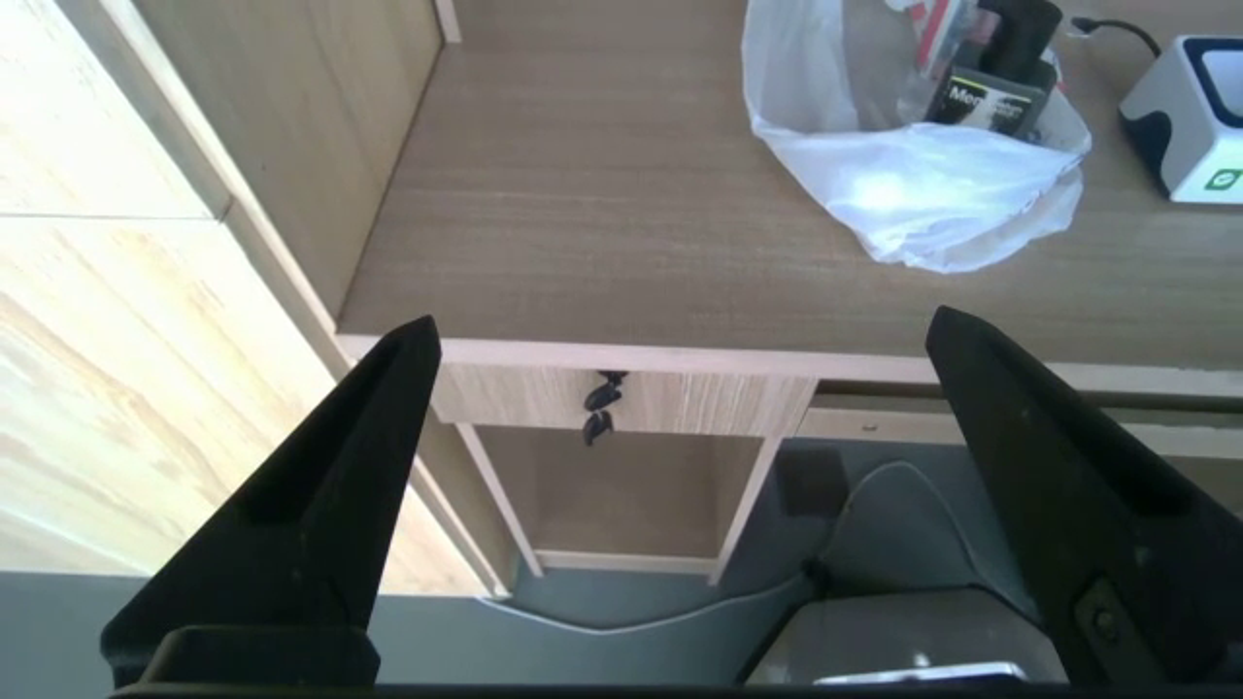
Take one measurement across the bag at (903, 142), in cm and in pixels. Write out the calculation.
Real size ≈ 25.2 cm
Opposite edges: (743, 62), (1070, 226)
Size in the image = √((1070 - 743)² + (226 - 62)²) = 366 px
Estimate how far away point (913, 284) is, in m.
0.423
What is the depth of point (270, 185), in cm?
32.0
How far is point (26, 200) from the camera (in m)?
0.286
